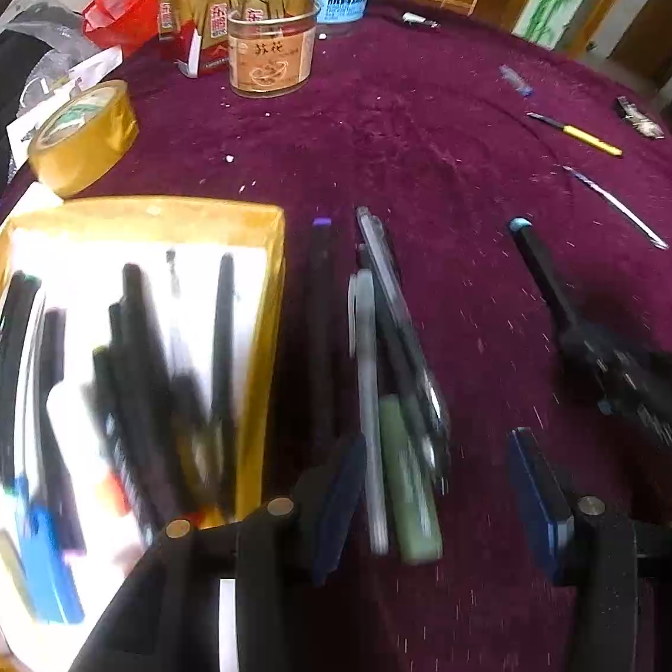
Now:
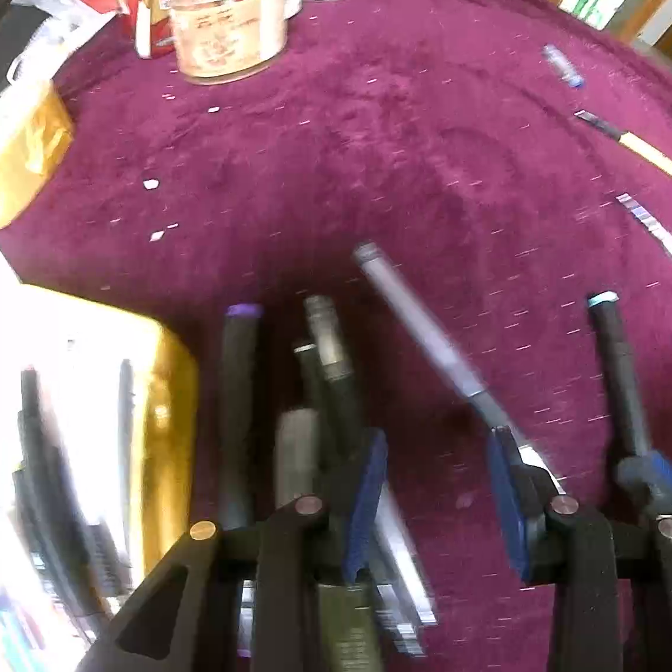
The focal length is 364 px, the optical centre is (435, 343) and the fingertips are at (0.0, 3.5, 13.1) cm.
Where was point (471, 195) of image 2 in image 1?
[457, 167]
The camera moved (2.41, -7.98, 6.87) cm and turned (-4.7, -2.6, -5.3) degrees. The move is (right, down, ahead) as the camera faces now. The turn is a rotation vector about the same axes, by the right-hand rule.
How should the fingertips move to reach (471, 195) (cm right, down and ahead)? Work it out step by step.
In image 1: (457, 167)
Lens distortion: too large to triangulate
Depth by eye ≈ 18.5 cm
Right of the camera ≈ 1.9 cm
Down from the camera ≈ -8.0 cm
From the fingertips = (right, down, depth) − fingertips = (1.9, -8.0, 18.5) − (0.0, 3.5, 13.1) = (1.9, -11.5, 5.4) cm
Between the fingers? no
